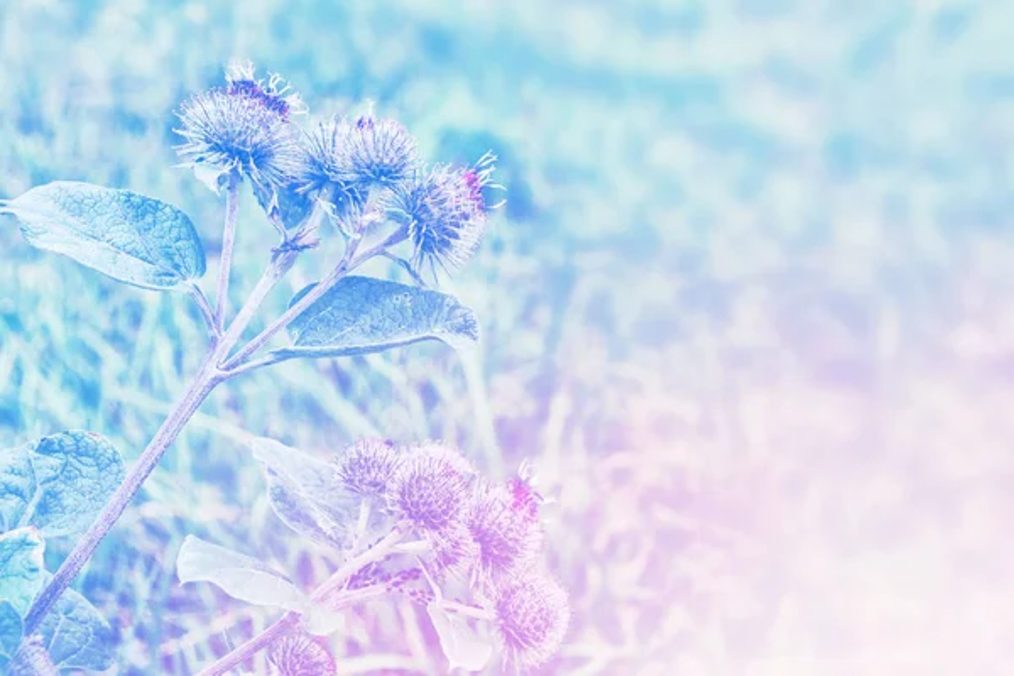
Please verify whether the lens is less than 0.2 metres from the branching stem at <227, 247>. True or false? false
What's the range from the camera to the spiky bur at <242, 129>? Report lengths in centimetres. It's roughly 42.7 centimetres from the lens.
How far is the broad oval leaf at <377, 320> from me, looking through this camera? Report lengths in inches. Roughly 16.9 inches from the viewpoint.
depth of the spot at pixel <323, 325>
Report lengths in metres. Close to 0.431 metres.
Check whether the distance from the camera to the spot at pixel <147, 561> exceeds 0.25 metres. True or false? true
